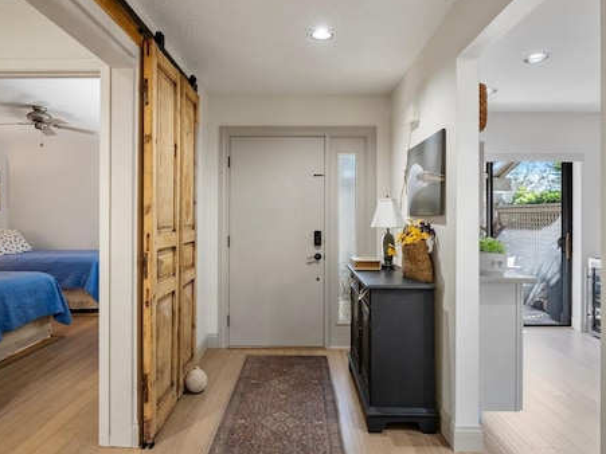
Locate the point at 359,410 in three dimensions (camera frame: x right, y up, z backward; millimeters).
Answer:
(370, -1211, -2875)

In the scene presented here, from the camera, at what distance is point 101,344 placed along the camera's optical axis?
2363 millimetres

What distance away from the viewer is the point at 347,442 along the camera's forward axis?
2.47 meters

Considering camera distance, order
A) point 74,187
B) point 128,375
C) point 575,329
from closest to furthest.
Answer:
point 128,375 → point 575,329 → point 74,187

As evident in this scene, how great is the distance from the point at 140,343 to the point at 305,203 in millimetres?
2202

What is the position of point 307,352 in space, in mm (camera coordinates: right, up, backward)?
(34, -1186, -4086)

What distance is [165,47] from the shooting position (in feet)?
9.40

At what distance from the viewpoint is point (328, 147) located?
4.17m

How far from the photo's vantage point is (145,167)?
2331 mm

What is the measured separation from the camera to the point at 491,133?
4.88 metres

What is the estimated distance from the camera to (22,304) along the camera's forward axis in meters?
3.92

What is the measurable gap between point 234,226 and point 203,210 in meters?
0.35

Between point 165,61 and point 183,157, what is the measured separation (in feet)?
2.23

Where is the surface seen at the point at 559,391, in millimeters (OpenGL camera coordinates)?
(1884, -1208, -3224)

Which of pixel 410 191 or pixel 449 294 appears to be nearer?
pixel 449 294

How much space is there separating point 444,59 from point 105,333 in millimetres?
2502

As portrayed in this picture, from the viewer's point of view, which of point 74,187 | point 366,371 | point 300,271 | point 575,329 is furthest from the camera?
point 74,187

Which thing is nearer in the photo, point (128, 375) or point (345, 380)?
point (128, 375)

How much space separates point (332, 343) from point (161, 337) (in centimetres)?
204

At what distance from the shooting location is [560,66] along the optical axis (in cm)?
334

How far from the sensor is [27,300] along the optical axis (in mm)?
4005

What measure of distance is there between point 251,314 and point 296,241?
0.84 meters
